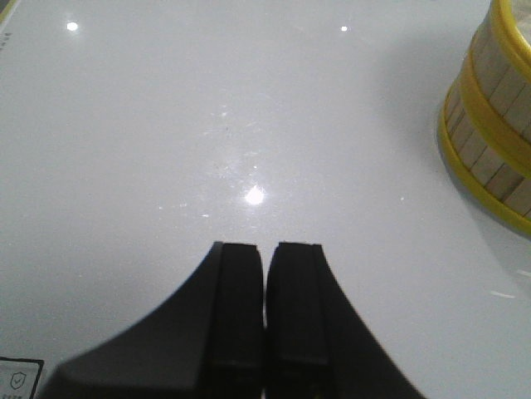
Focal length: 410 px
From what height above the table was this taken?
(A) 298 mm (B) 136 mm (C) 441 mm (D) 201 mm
(A)
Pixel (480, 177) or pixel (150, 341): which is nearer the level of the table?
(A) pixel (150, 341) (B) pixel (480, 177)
(B)
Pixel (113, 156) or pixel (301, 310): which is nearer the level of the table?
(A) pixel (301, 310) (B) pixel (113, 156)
(B)
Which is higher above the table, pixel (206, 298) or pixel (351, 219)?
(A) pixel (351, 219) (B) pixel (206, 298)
(B)
